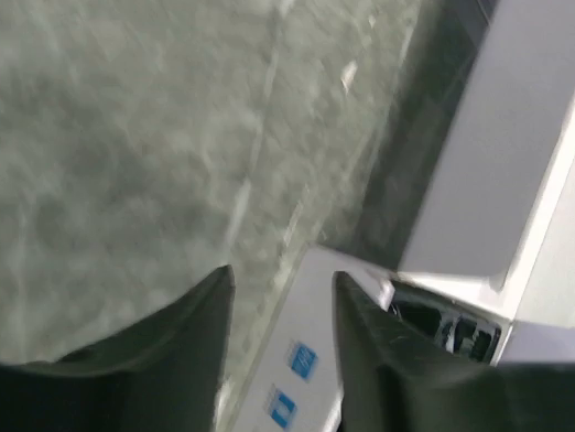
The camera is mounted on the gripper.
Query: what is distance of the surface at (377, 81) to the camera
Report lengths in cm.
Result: 26.0 cm.
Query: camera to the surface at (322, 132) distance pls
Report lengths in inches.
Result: 9.4 in.
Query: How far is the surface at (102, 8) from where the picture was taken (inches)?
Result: 5.9 in.
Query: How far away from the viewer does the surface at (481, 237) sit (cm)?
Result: 19.0 cm.
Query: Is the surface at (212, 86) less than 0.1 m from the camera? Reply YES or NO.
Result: NO.
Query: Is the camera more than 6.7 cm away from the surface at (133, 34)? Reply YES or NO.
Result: YES.
